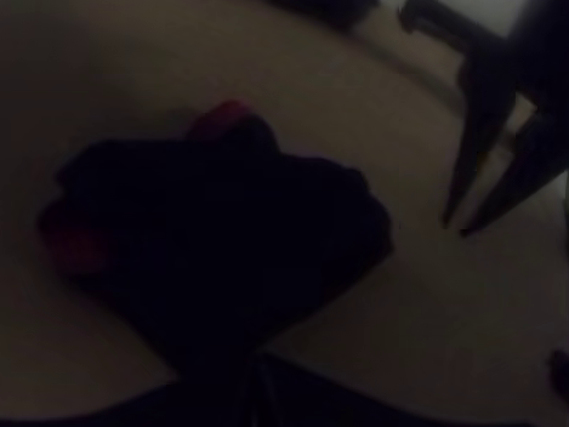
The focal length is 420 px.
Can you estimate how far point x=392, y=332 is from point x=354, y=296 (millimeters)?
~38 millimeters
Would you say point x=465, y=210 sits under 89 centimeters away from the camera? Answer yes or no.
yes
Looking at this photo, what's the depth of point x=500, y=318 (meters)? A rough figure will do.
~0.33 meters
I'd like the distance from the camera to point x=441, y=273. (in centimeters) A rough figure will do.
~33 centimeters
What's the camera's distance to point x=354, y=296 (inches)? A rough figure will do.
~11 inches
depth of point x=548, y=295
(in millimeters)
~382 millimeters
